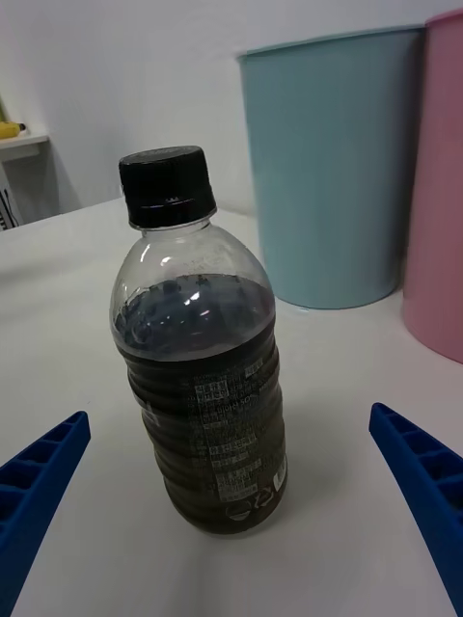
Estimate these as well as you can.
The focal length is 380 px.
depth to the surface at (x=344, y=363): 30.8 cm.
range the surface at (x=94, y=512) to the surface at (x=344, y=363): 20.9 cm.
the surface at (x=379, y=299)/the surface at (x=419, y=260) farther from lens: The surface at (x=379, y=299).
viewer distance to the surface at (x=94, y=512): 22.0 cm.
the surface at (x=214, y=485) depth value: 17.2 cm.
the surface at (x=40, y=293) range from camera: 49.4 cm.
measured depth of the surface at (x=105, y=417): 28.7 cm.
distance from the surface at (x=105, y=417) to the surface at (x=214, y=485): 14.3 cm.
